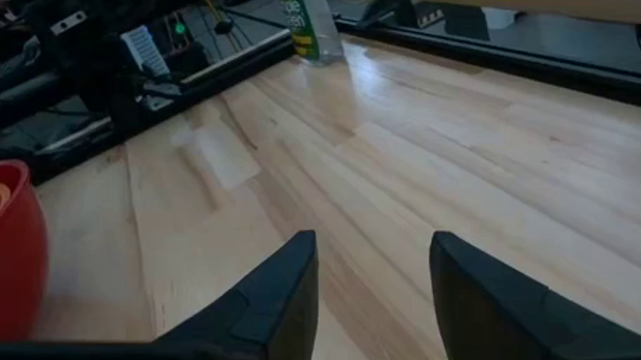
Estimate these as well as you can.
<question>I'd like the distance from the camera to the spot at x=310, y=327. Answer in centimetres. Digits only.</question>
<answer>9.1</answer>
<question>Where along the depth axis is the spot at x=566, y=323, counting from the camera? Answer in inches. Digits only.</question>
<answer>2.5</answer>
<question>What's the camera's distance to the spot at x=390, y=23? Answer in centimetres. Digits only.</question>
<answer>63.1</answer>
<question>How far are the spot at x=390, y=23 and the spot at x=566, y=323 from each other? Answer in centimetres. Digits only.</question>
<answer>62.0</answer>
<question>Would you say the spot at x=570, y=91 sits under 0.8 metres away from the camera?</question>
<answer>yes</answer>
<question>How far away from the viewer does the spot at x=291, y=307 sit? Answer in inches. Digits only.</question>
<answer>2.8</answer>
